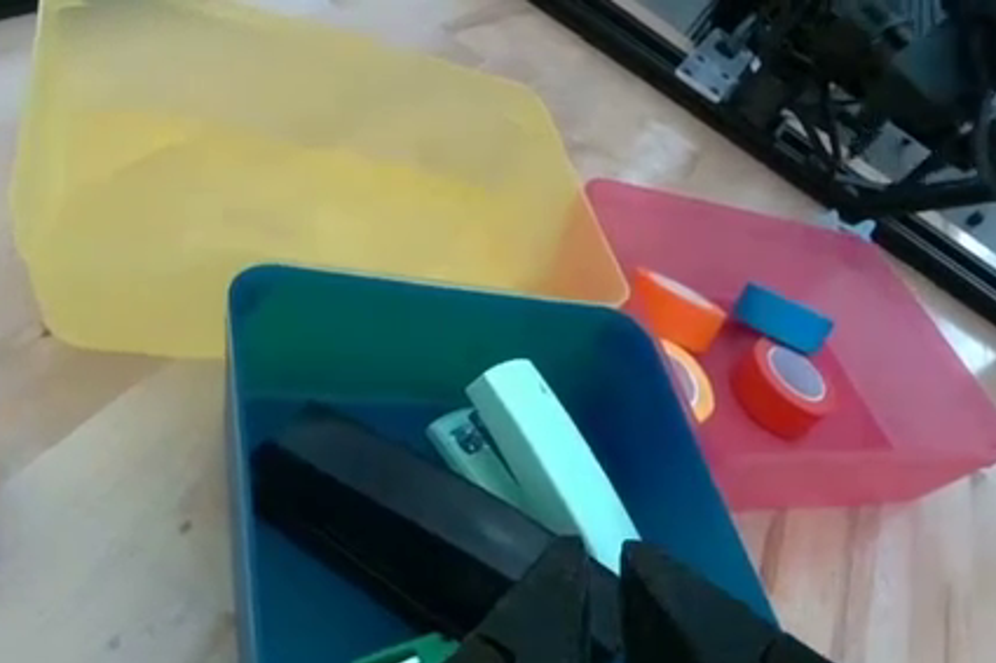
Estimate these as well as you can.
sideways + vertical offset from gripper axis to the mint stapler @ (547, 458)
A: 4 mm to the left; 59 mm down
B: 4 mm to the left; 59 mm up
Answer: A: 4 mm to the left; 59 mm down
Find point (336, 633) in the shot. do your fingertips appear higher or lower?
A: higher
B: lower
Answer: A: higher
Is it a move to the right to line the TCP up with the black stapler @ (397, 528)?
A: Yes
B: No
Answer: B: No
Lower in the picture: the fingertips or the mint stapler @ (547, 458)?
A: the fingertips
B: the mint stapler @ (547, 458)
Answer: A: the fingertips
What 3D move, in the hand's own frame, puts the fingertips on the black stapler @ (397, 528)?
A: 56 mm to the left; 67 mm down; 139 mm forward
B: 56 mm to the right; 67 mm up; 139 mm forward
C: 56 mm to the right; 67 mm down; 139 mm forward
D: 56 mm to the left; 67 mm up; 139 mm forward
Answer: A: 56 mm to the left; 67 mm down; 139 mm forward
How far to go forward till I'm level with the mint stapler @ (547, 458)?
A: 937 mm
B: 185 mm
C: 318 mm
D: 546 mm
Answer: B: 185 mm
